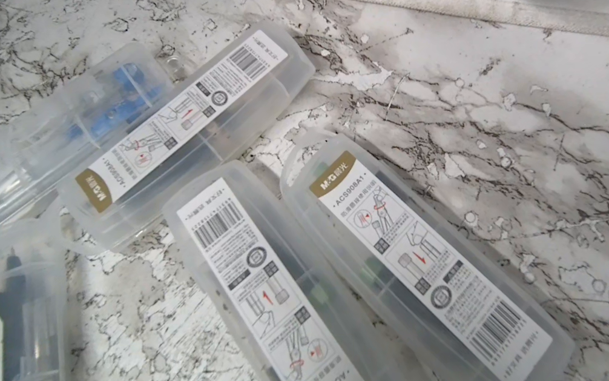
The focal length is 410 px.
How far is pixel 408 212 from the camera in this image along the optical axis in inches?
6.66

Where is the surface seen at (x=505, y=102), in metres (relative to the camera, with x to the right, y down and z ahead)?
(0.104, -0.043, 0.194)

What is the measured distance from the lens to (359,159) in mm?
185

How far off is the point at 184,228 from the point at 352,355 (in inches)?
3.58

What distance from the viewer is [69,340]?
0.670 feet

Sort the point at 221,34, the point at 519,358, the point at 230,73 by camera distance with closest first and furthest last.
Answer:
1. the point at 519,358
2. the point at 230,73
3. the point at 221,34

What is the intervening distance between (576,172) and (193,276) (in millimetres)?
180

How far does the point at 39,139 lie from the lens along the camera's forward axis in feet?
0.75

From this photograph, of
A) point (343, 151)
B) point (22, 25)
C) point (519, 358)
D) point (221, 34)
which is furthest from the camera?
point (22, 25)

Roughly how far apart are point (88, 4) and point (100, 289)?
0.17m

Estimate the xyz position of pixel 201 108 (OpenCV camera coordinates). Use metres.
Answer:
(-0.048, -0.038, 0.212)

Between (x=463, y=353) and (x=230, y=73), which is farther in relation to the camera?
(x=230, y=73)

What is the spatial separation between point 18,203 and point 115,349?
85mm

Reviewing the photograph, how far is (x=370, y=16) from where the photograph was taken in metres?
0.23

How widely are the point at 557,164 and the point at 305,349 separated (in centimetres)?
13.9

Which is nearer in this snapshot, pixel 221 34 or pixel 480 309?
pixel 480 309

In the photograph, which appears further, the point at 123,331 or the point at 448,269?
the point at 123,331

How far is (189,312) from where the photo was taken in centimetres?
19.6

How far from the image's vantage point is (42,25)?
0.928 feet

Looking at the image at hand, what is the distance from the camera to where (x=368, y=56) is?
223 mm

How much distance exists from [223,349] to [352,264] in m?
0.07

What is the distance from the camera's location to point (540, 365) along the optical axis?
0.446 feet

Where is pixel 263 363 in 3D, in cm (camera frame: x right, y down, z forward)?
(-1.4, 6.2, 16.3)
